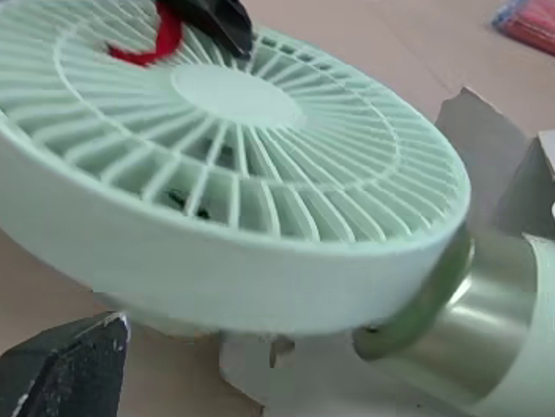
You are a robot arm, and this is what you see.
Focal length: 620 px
How far from the camera would you say the point at x=273, y=259 is? 12.2 centimeters, roughly.
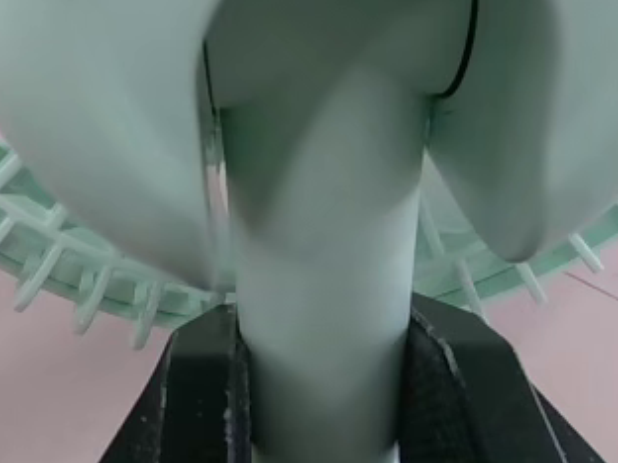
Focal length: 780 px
How far from the camera would you say the point at x=139, y=303 is? 9.9 centimeters, roughly.
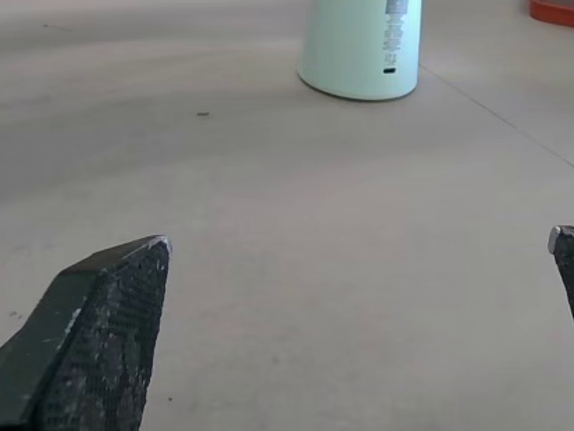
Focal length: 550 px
How far from the camera would you say the point at x=417, y=383 is? 17.5 centimeters, roughly.
